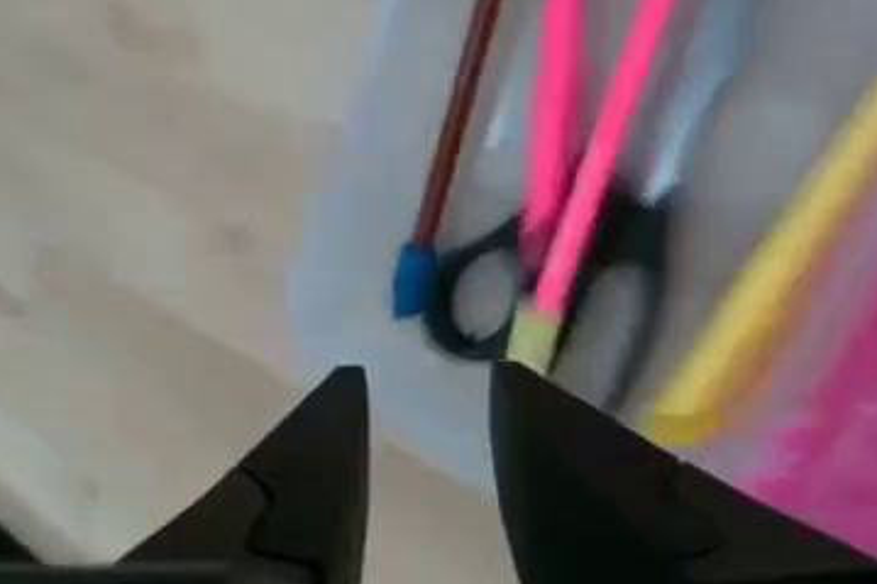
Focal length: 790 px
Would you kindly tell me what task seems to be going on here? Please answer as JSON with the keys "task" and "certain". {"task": "possibly picking up or putting away stationery in a container with a gripper", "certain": false}
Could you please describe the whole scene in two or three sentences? A pale, translucent tray or container sits on a light wooden surface, holding black-handled scissors and several slim, pencil-like items in pink, yellow and dark red. Something bright pink is visible at the right edge. Two dark gripper fingers reach in from the bottom, and the picture is rather blurry.
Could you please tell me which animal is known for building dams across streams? The beaver.
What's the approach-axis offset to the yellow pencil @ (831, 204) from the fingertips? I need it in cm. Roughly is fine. Estimated 8 cm.
